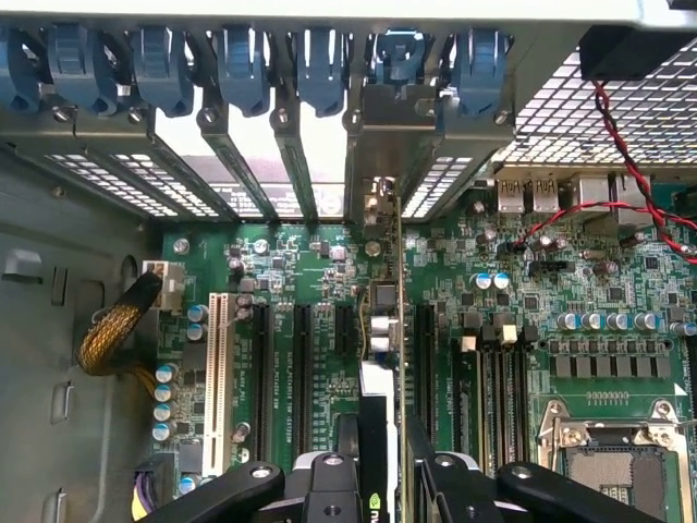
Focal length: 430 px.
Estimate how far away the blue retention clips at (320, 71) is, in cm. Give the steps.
True span ≈ 1.1 cm
Edge pixels: (298, 73), (342, 70)
Apparent span = √((342 - 298)² + (73 - 70)²) = 44 px
Depth = focal length × true span / apparent span = 430 × 1.1 / 44 = 10.8 cm
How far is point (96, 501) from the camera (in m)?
0.179
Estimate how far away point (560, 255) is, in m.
0.227
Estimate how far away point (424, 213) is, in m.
0.208
